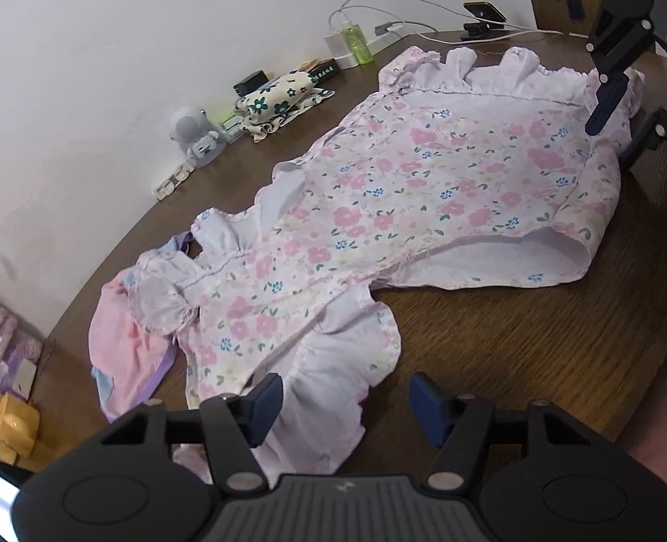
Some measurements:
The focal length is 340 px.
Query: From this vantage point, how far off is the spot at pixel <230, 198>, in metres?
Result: 0.449 metres, roughly.
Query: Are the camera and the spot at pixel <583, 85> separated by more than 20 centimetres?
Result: Yes.
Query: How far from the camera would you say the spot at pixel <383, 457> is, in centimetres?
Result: I'd estimate 14.8 centimetres.
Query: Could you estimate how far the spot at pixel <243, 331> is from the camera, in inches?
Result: 9.6 inches or so.
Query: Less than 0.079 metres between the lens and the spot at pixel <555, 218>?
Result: No.
